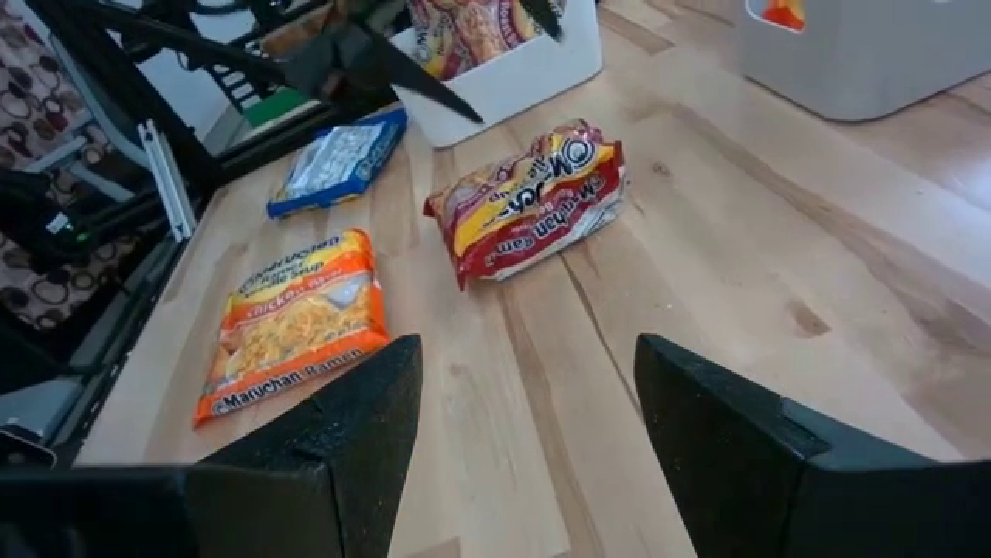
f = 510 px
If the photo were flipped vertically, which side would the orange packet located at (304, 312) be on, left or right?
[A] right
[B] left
B
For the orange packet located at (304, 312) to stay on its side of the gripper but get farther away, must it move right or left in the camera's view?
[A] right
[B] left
B
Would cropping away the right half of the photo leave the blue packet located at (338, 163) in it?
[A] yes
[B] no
A
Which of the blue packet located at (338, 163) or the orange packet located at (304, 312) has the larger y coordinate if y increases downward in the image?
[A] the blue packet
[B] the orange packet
B
